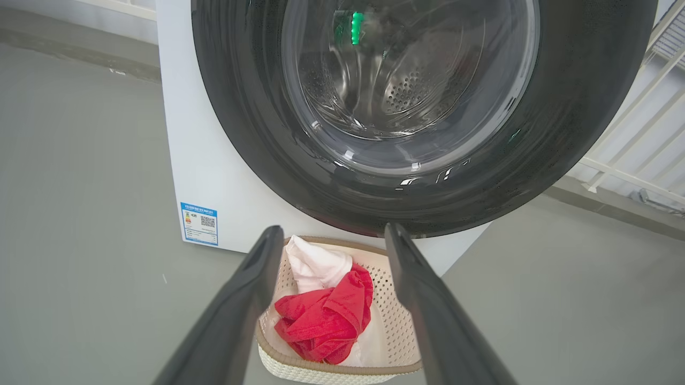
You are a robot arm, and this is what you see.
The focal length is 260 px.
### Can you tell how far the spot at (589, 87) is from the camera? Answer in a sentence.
In camera coordinates, the spot at (589, 87) has a depth of 31.6 centimetres.

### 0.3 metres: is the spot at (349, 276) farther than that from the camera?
yes

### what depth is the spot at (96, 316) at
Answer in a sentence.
The camera sees the spot at (96, 316) at a depth of 40.1 centimetres.

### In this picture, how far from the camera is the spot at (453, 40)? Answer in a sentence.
The estimated depth of the spot at (453, 40) from the camera is 35.5 centimetres.

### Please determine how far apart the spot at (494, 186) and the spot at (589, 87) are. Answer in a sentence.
Between the spot at (494, 186) and the spot at (589, 87), the distance is 17.6 centimetres.

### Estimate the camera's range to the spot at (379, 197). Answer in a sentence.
In this image, the depth of the spot at (379, 197) is roughly 44.8 centimetres.

